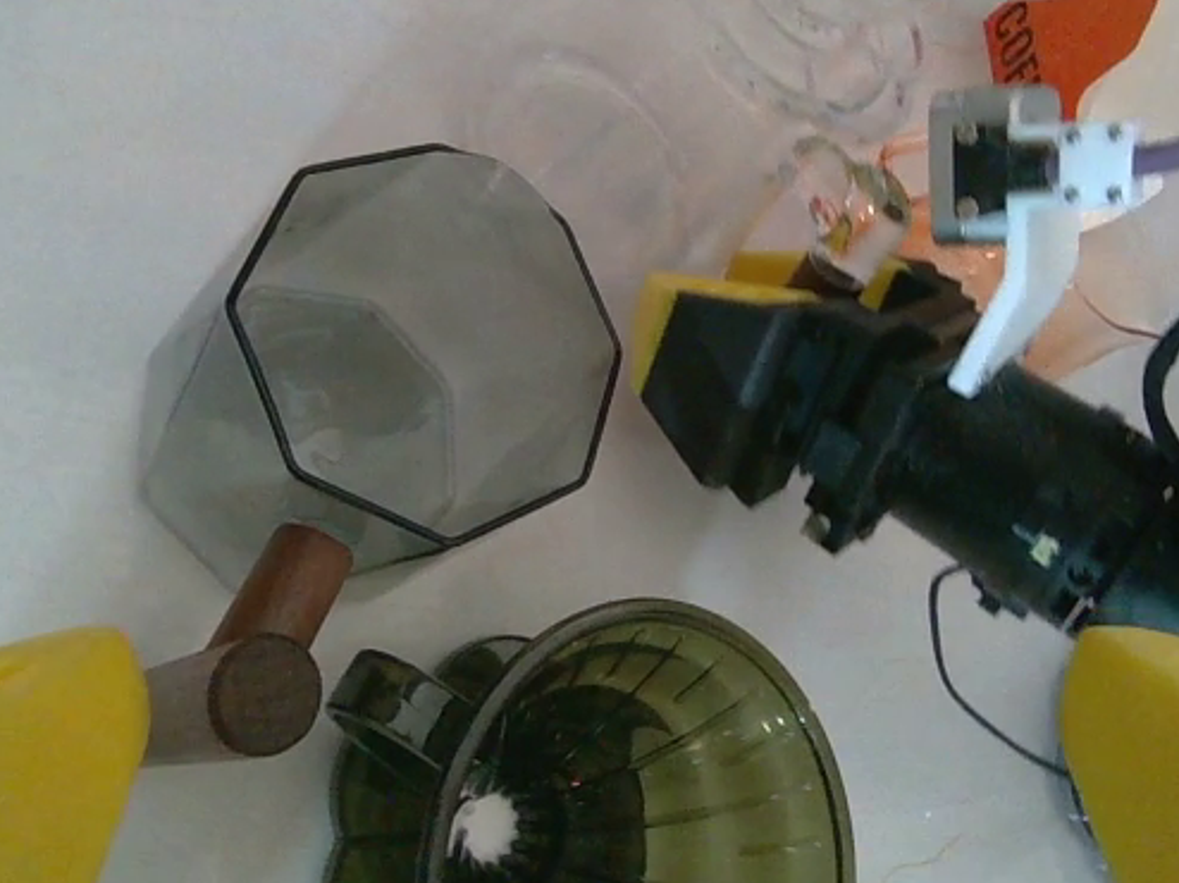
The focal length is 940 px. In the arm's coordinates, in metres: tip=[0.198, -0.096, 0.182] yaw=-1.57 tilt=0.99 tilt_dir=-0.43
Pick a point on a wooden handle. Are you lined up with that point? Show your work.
Wooden handle: at (287, 595)
Spot straight below the gripper: (339, 700)
Offset right in the picture ≈ -0.009 m
Offset up in the picture ≈ 0.018 m
Picture right, in the arm's axes = (cos(yaw), sin(yaw)) = (cos(-1.57), sin(-1.57)) = (0.001, -1.000)
Picture up, in the arm's axes = (-sin(yaw), cos(yaw)) = (1.000, 0.001)
Move = offset right · picture right + offset up · picture up = -0.009 · (0.001, -1.000) + 0.018 · (1.000, 0.001) = (0.018, 0.009) m
New position = tip + move = (0.198, -0.096) + (0.018, 0.009) = (0.216, -0.087) m
Length of the move = √(0.018² + 0.009²) = 0.02012 m
Lined up (within 0.02 m)? 0.02012 ≥ 0.02, so no
